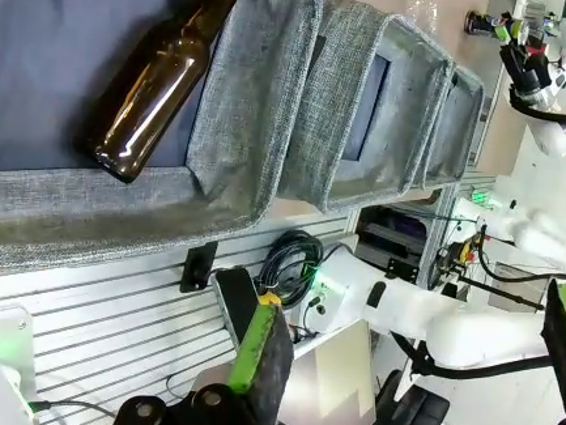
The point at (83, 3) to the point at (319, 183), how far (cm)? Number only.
27.8
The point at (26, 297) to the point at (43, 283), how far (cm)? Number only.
2.8
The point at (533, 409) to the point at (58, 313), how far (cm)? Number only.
387.2
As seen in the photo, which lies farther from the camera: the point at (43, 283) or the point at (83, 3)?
point at (43, 283)
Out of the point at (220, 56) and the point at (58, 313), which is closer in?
point at (220, 56)
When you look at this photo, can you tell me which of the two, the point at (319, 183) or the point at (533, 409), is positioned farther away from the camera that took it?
point at (533, 409)
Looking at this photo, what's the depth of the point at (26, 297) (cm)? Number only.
49.2
